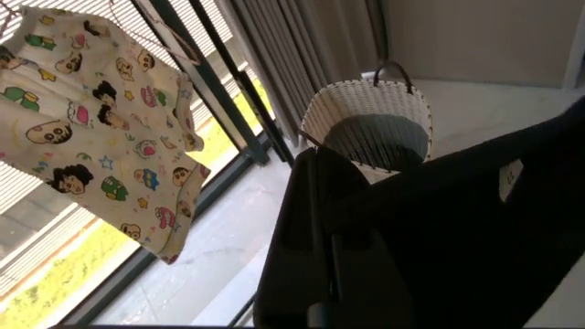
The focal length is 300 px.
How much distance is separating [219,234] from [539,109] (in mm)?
1431

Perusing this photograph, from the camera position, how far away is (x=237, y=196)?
1508 mm

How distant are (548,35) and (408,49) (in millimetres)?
552

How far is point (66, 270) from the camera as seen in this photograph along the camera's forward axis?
1.186m

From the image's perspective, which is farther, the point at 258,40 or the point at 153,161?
the point at 258,40

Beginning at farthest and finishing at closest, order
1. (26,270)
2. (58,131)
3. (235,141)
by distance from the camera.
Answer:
(235,141), (26,270), (58,131)

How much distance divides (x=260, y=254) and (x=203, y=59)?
2.864ft

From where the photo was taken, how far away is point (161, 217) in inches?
25.21

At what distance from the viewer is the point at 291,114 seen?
149.2cm

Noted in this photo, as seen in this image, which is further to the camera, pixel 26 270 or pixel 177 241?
pixel 26 270

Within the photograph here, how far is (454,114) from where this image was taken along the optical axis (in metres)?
1.315

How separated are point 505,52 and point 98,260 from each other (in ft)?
6.399

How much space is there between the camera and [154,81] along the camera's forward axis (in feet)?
2.549

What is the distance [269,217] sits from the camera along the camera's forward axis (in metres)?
1.317

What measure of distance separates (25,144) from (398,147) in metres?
1.067

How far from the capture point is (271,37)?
1361mm

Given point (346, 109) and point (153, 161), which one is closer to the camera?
point (153, 161)

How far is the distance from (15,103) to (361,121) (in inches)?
38.33

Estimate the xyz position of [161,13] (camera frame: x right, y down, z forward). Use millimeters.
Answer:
(-533, -630, 1226)

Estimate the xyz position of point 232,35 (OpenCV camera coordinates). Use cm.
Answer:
(-26.0, -58.6, 133.8)

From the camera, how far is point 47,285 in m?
1.157

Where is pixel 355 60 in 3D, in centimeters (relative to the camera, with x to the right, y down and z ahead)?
(33.8, -54.8, 155.9)

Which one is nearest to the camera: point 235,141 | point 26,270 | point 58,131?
point 58,131
